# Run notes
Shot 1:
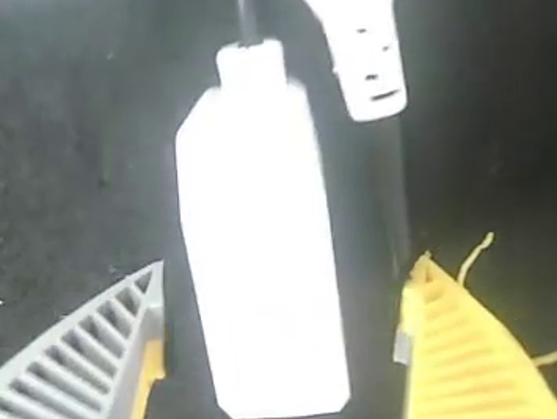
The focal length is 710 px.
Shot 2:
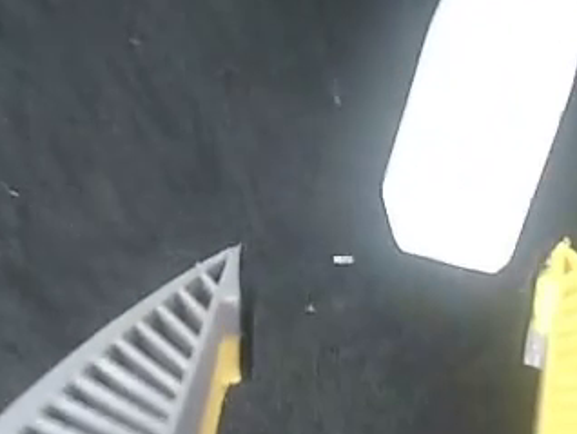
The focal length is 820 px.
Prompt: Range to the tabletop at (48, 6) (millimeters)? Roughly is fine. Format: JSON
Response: {"result_mm": 155}

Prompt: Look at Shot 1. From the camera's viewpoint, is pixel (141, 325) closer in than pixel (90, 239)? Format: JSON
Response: {"result": true}

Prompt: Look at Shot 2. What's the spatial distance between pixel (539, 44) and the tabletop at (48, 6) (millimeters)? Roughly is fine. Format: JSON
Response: {"result_mm": 90}

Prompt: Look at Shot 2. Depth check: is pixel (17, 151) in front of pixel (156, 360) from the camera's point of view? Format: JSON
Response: {"result": false}

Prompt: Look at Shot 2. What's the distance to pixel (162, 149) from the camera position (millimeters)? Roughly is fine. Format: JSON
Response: {"result_mm": 163}

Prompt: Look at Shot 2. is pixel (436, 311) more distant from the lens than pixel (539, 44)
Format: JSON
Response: {"result": true}

